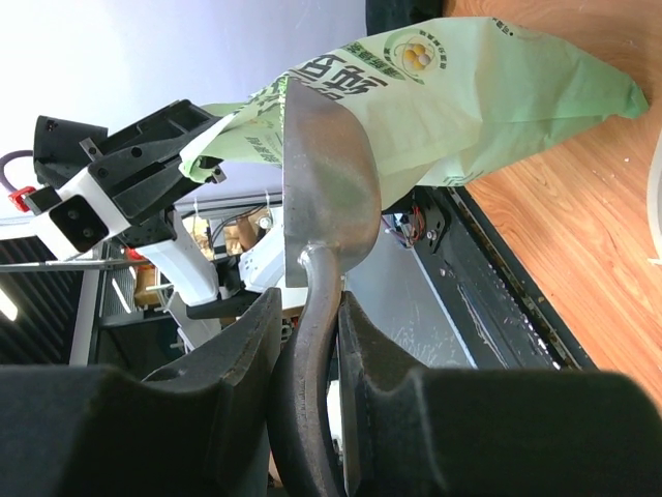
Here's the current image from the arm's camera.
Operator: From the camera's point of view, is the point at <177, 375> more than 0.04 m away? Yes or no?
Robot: yes
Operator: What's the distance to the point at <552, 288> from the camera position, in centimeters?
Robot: 35.8 cm
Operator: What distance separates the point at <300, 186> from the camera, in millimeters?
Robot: 145 mm
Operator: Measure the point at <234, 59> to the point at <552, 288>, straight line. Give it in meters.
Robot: 0.615 m
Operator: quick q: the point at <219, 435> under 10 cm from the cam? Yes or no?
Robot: yes
